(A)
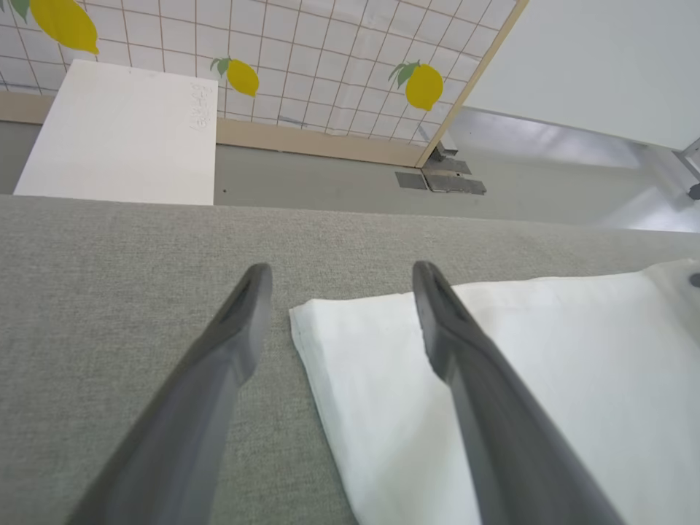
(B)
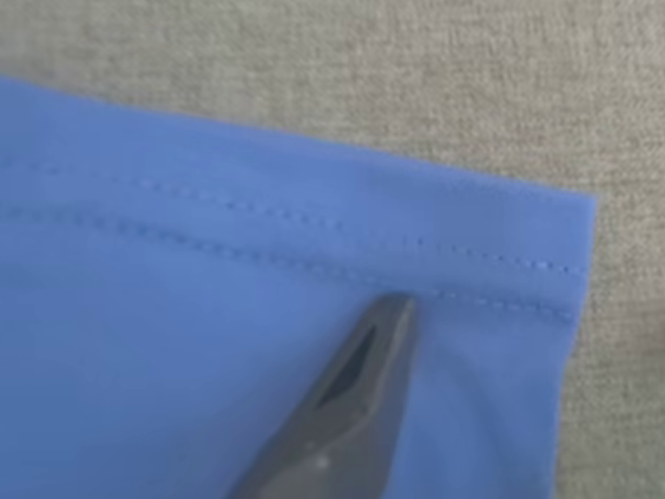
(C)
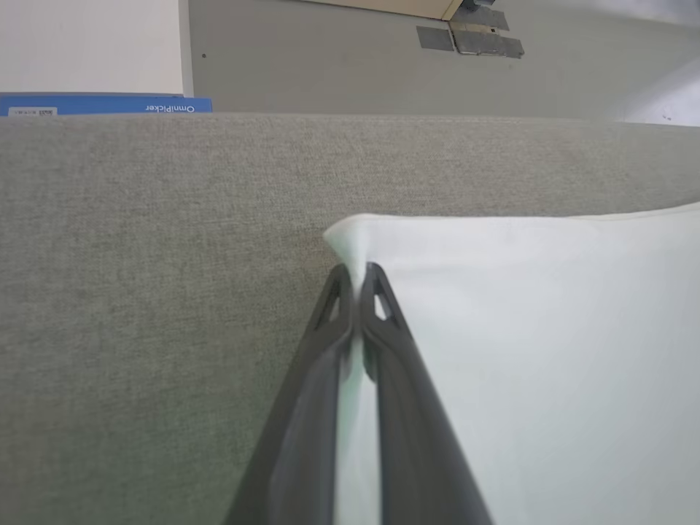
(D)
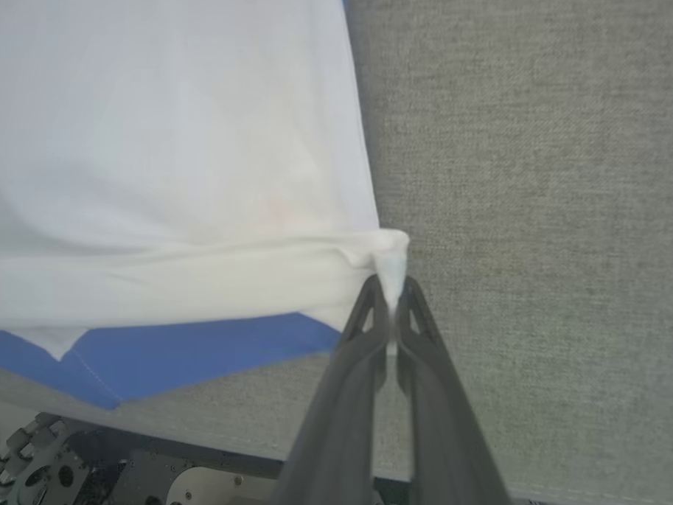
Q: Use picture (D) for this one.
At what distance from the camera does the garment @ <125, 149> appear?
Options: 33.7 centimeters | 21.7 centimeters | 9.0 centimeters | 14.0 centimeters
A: 14.0 centimeters
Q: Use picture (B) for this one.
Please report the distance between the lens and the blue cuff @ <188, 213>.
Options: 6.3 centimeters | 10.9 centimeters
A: 10.9 centimeters
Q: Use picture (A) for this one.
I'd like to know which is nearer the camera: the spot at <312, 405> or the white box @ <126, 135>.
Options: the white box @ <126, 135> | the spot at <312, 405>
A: the spot at <312, 405>
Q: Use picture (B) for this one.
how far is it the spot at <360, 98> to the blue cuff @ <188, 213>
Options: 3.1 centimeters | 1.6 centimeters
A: 3.1 centimeters
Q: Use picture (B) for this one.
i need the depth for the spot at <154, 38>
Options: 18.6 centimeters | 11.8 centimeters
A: 11.8 centimeters
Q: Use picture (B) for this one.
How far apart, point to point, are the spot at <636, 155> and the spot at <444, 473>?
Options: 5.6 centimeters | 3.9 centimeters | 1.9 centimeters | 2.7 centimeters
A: 5.6 centimeters
